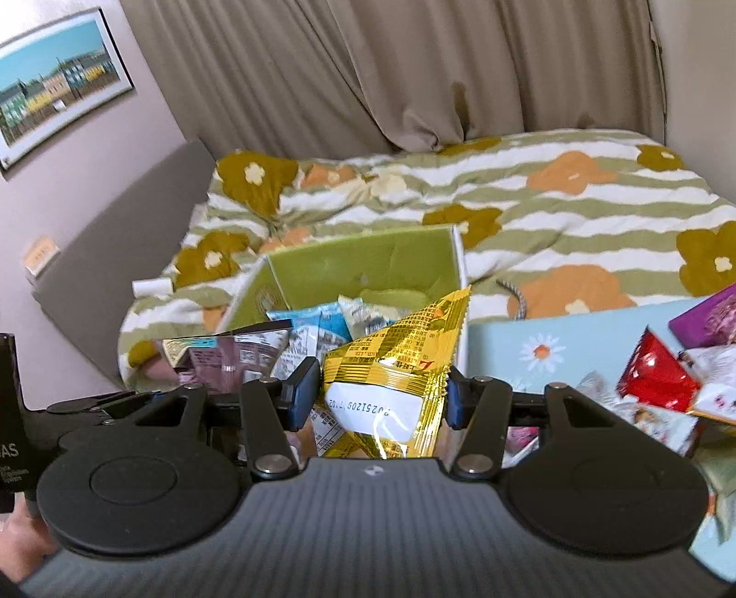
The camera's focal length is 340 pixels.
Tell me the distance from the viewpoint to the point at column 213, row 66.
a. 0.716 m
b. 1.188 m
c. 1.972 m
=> b
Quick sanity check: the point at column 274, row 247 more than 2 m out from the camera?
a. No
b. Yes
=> a
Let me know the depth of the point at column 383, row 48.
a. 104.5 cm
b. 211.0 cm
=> a
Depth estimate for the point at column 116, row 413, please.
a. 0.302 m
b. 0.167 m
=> b
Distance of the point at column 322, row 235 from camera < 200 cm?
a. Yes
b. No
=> a
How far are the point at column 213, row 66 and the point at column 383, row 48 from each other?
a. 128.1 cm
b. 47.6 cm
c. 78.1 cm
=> c
